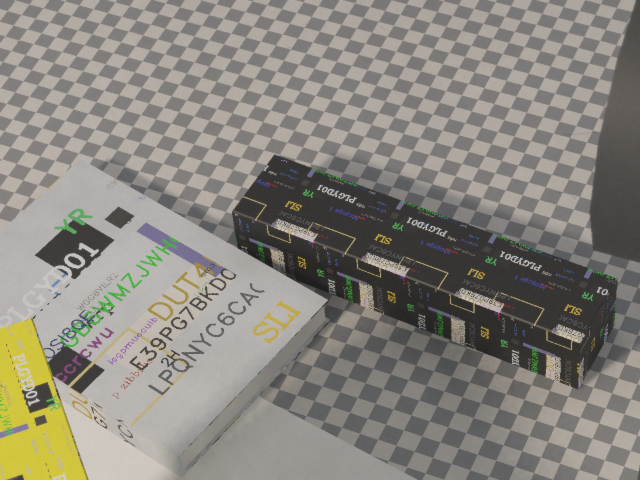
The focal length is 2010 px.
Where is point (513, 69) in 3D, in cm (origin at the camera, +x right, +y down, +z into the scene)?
(11.3, -10.0, 117.5)

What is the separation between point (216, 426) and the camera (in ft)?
3.331

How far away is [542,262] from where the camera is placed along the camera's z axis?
3.371 feet

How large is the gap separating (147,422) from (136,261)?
0.348 feet

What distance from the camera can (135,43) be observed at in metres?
1.212

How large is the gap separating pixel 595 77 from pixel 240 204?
0.237 meters

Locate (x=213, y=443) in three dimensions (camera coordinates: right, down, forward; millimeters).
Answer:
(-54, 103, 1017)

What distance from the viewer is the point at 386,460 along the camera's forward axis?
3.297ft

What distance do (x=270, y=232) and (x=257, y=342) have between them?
0.207 feet

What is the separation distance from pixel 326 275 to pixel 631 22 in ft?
2.058

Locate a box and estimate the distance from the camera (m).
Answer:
[428,270], 1.030 m

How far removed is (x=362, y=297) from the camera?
106.2 cm

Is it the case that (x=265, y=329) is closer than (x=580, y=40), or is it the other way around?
(x=265, y=329)

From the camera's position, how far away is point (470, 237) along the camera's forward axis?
1042 millimetres

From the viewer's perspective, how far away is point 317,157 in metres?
1.141

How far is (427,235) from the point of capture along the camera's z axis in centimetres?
104.5

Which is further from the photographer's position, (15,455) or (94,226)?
(94,226)

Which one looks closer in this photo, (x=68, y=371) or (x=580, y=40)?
(x=68, y=371)
